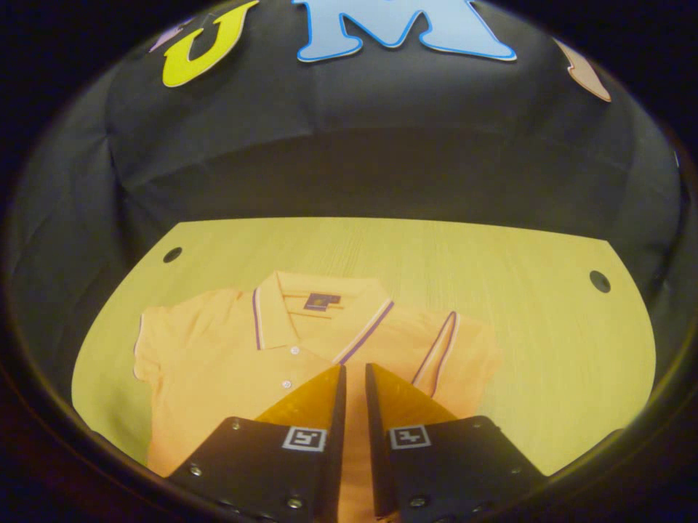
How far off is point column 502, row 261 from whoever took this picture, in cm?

~33.1 centimetres

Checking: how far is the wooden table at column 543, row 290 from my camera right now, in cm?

~26.3 centimetres

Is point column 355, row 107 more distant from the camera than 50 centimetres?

no

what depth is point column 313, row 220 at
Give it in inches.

~19.7 inches

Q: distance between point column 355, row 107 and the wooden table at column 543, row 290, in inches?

~18.0 inches

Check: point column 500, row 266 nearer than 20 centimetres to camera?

no

